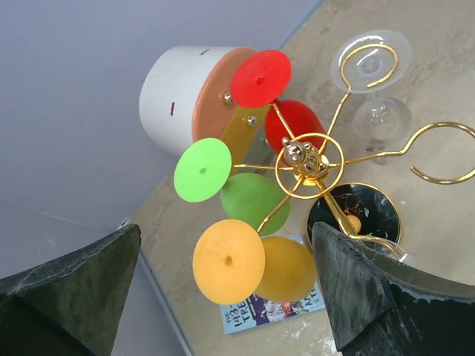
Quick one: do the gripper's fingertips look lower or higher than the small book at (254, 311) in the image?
higher
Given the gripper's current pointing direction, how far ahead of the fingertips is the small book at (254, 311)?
9 centimeters
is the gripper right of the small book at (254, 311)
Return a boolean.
false
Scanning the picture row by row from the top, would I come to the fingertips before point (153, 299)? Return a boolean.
true
